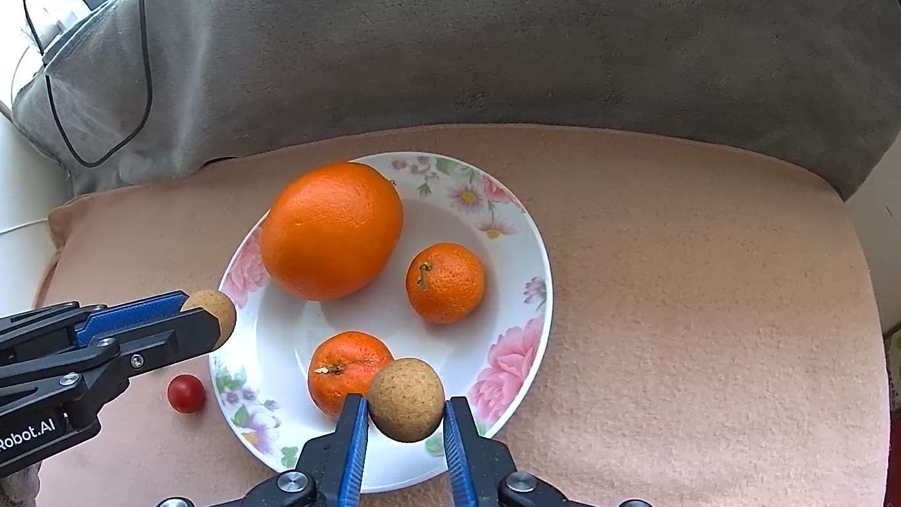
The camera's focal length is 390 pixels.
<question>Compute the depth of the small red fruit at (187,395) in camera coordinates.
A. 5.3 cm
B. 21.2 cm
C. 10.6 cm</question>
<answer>B</answer>
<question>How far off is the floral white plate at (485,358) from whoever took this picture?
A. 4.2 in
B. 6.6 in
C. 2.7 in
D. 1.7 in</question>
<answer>B</answer>
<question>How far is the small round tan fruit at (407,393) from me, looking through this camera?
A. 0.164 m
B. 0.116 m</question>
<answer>B</answer>
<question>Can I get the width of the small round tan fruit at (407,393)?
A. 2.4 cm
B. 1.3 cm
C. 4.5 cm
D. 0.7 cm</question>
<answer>A</answer>
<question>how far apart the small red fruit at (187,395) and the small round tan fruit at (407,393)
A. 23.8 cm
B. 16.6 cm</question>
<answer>B</answer>
